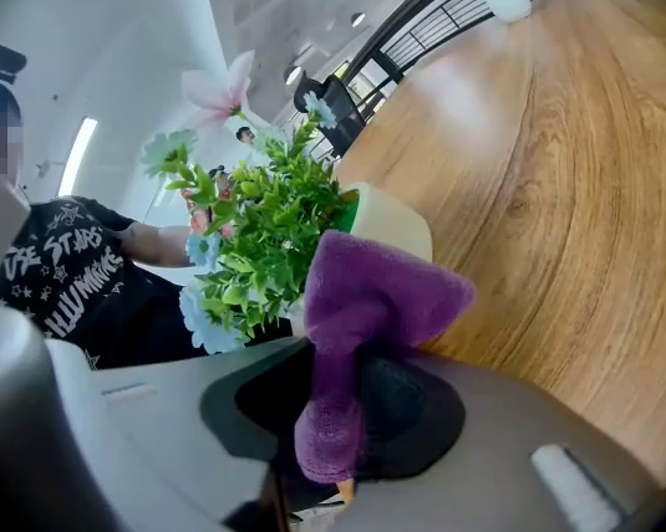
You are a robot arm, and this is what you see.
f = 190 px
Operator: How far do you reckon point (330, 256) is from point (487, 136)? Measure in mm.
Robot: 206 mm
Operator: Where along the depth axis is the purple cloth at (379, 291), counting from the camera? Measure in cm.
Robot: 9.6 cm
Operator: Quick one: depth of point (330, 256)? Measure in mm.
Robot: 95 mm
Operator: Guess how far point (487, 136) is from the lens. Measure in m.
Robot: 0.131 m
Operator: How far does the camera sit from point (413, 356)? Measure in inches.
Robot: 3.2 in
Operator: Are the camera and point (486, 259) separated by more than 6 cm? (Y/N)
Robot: Y
